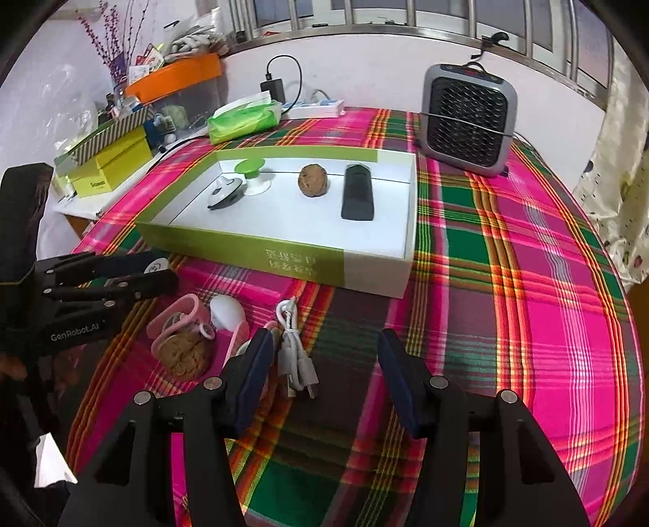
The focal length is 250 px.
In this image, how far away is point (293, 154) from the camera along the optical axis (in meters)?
0.250

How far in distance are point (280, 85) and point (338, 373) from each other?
1.853 feet

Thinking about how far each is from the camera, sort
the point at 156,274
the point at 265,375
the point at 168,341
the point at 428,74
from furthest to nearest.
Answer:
the point at 428,74 > the point at 156,274 > the point at 168,341 > the point at 265,375

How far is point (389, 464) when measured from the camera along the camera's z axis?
0.091 m

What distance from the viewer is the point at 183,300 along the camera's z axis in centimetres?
14.5

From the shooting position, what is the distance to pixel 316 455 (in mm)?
98

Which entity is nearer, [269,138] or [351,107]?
[269,138]

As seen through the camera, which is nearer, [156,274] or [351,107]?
[156,274]

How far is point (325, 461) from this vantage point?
3.76 inches

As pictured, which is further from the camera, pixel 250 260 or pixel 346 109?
pixel 346 109

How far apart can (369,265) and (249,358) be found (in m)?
0.079

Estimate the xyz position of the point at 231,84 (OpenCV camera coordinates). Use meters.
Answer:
(-0.267, -0.544, 0.535)

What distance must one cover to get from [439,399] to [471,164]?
0.281 metres

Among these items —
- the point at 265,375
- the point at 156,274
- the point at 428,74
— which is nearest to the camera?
the point at 265,375

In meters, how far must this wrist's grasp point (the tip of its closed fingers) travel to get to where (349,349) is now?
0.017

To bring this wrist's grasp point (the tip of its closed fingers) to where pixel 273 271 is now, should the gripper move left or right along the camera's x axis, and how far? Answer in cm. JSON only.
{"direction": "left", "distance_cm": 3.5}

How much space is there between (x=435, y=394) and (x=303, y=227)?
0.165 meters

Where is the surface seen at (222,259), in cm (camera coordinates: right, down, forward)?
(-7.7, -1.0, 18.0)

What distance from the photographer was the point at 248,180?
0.240m

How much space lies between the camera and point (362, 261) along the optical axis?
13.4cm

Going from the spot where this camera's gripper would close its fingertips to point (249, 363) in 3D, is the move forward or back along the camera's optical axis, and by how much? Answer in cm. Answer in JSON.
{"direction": "back", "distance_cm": 4.1}

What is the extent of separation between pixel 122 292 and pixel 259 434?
0.388 ft

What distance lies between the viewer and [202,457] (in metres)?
0.044

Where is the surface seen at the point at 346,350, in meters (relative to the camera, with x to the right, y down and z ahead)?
(0.013, 0.044, 0.135)

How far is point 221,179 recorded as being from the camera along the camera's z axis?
227 mm

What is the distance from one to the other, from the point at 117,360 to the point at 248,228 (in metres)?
0.161

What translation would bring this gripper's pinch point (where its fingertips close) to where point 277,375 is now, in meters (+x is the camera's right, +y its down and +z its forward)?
(-0.026, 0.020, -0.003)
